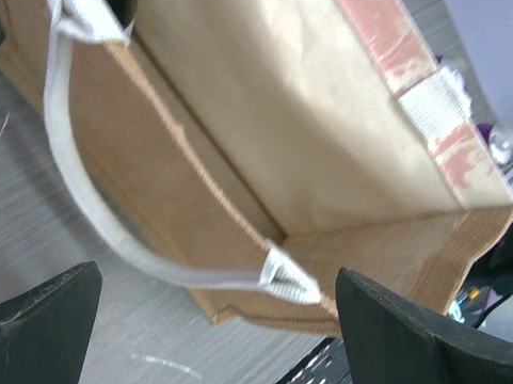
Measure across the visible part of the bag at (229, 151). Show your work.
Actual span ≈ 28.4 cm
Endpoints: (51, 151), (487, 151)
Span in the image = 487 - 51 = 436 px
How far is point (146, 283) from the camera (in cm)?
42.0
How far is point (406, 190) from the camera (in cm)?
31.3
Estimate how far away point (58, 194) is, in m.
0.392
